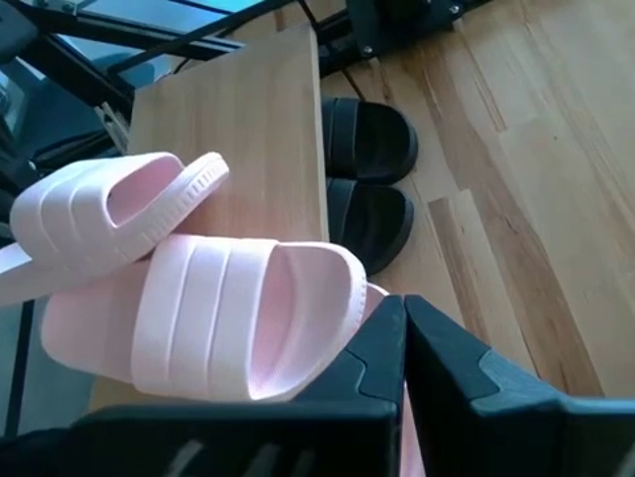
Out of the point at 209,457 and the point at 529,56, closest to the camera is the point at 209,457.
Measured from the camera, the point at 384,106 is 0.459 m away.
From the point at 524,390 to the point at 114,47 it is 0.521 m.
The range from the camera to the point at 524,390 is 0.058 m.
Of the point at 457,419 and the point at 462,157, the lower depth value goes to the point at 457,419.
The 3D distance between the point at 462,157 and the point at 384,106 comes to 0.101 m.
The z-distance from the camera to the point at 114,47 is 0.466 m.
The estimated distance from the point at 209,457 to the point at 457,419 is 0.039 m.
